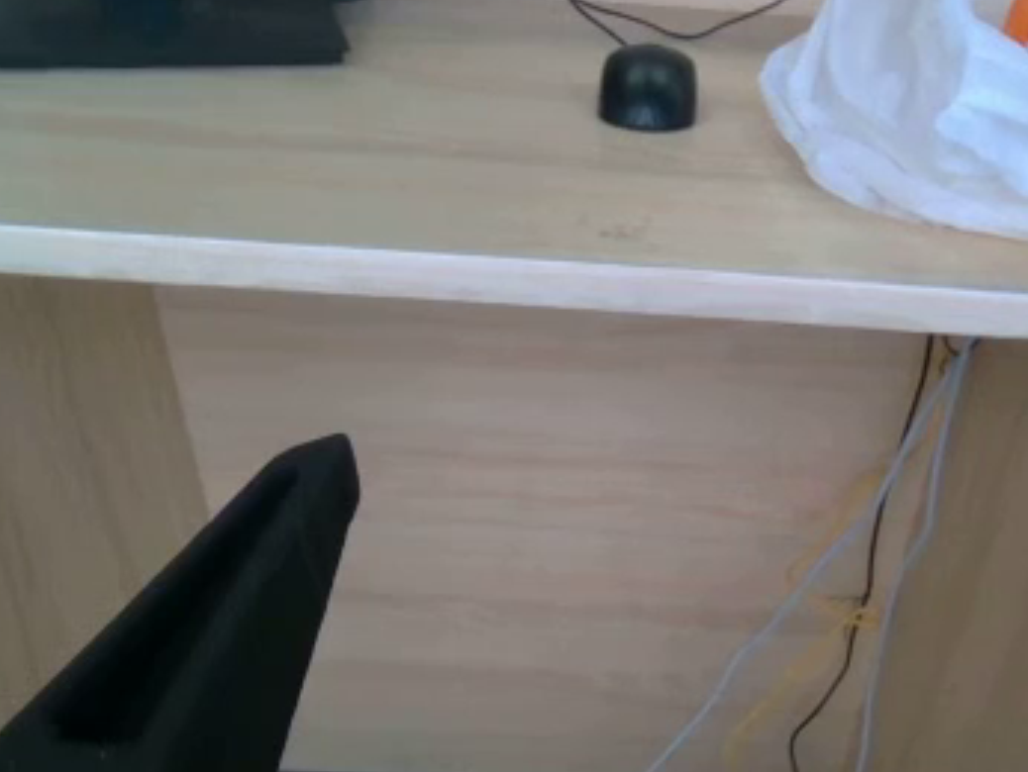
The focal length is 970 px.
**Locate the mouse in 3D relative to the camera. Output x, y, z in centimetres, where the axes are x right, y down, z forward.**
(-0.6, -21.4, 48.8)

